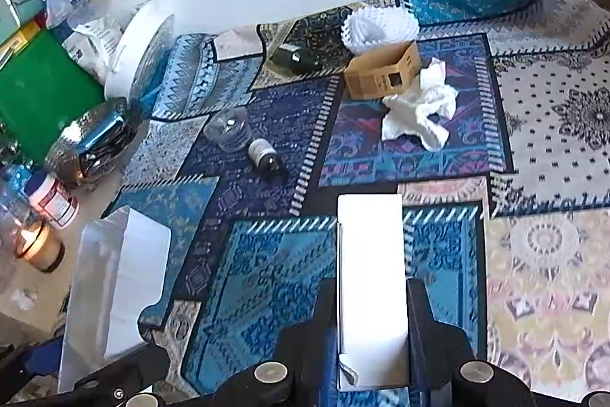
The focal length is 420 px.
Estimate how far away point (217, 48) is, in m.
0.660
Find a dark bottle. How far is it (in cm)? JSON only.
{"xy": [293, 57], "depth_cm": 57.0}
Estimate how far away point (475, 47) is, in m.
0.520
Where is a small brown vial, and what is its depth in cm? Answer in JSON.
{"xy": [266, 156], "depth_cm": 43.7}
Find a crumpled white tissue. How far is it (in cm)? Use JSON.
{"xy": [418, 108], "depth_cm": 39.2}
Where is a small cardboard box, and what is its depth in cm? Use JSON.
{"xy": [381, 71], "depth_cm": 45.7}
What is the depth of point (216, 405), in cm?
6.5
